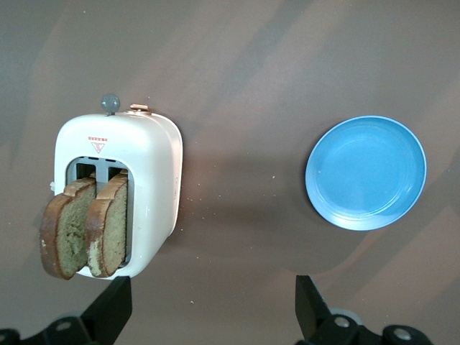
To place the blue plate @ (366, 172) at the toaster @ (136, 140), the robot would have to move it horizontally to the left in the image.
Horizontal move in the image needed to bring the outer slice @ (62, 251) to the toaster @ (136, 140): right.
The way the toaster @ (136, 140) must go, vertically in the frame, to land at the outer slice @ (62, 251) is down.
Relative to the outer slice @ (62, 251), the blue plate @ (366, 172) in camera depth is farther.
the on-screen vertical direction for getting the outer slice @ (62, 251) to the blue plate @ (366, 172) is up
